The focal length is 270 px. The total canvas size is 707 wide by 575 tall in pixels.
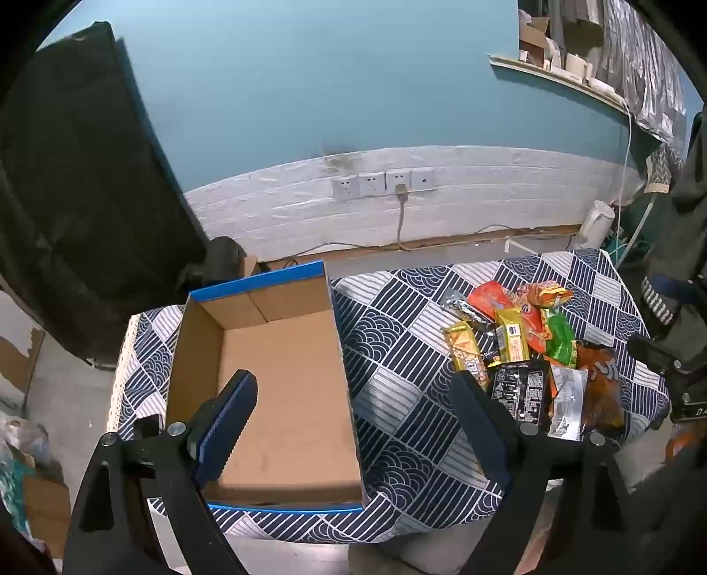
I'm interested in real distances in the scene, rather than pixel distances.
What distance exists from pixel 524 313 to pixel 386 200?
62.7 centimetres

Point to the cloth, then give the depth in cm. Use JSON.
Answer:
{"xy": [398, 336], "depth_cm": 38.7}

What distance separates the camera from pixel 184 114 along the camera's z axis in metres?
0.532

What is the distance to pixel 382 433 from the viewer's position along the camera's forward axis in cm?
30.9

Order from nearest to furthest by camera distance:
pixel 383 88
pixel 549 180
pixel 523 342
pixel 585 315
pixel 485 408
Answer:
pixel 485 408, pixel 523 342, pixel 585 315, pixel 383 88, pixel 549 180

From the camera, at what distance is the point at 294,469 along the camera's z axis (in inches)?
11.76

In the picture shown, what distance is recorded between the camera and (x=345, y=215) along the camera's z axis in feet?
2.965

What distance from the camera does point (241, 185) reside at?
30.19 inches

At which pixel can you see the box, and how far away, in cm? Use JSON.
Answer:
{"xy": [265, 376], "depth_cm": 39.1}

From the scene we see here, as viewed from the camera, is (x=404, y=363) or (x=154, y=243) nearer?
(x=404, y=363)

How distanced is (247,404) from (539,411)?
30.9 cm

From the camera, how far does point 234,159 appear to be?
27.10 inches

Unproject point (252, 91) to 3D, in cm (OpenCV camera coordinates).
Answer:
(-26.6, -55.0, 53.2)

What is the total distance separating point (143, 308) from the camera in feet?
1.849

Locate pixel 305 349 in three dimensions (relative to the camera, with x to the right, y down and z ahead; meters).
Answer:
(-0.072, 0.079, 0.412)

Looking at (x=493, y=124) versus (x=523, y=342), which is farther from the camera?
(x=493, y=124)

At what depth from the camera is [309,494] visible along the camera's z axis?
277mm

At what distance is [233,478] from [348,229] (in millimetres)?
840

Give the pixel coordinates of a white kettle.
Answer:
[594, 224]

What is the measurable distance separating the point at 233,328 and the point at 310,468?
10.79 inches
